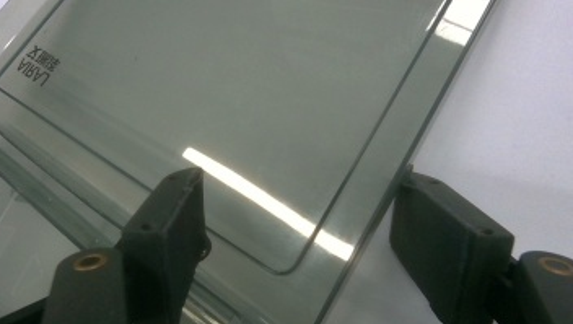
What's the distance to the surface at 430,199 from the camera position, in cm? approximately 7.8 centimetres
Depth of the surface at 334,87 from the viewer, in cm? approximately 12.6 centimetres
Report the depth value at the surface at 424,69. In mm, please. approximately 119 millimetres
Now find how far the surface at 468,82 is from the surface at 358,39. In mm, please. approximately 39 millimetres
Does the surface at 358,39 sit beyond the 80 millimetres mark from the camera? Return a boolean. true
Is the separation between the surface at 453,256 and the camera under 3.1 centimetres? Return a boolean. false
